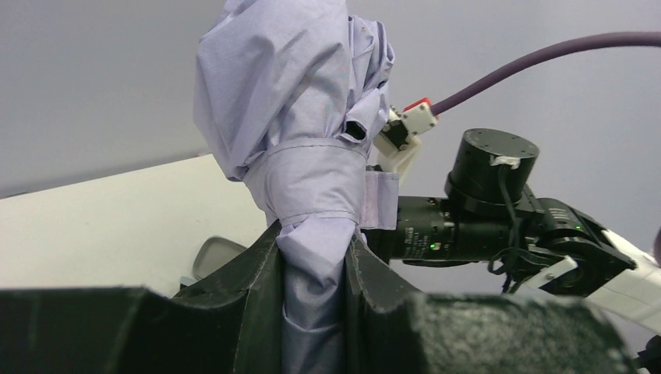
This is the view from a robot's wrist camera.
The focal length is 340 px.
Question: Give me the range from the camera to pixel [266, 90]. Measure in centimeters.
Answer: 12 centimeters

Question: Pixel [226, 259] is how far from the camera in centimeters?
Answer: 59 centimeters

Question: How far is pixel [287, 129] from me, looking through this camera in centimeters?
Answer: 12 centimeters

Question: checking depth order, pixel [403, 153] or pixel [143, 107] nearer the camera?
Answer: Pixel [403, 153]

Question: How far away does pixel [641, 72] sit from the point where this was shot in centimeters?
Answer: 53 centimeters

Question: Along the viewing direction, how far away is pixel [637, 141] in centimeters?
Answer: 55 centimeters

